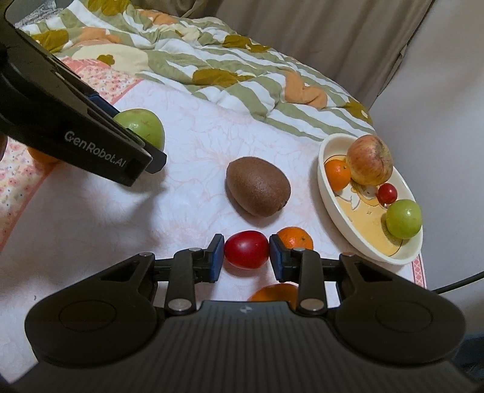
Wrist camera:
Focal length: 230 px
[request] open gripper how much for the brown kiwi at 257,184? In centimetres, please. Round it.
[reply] 6 centimetres
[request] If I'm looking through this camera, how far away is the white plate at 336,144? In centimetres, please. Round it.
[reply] 30 centimetres
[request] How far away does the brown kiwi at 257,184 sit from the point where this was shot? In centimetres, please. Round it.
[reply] 19 centimetres
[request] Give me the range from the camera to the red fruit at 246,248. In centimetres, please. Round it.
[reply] 14 centimetres
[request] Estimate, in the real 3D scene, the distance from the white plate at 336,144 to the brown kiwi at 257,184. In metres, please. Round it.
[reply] 0.17 metres
